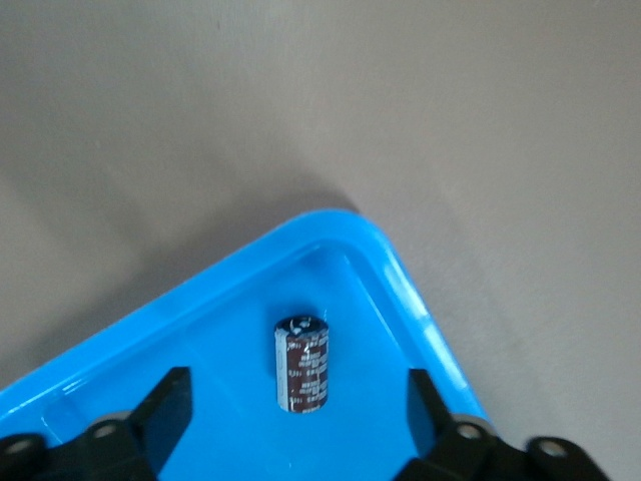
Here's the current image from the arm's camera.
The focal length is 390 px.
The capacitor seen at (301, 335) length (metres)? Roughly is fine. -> 0.05
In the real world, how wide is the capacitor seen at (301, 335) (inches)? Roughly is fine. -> 1
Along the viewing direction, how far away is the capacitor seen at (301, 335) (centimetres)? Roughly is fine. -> 20
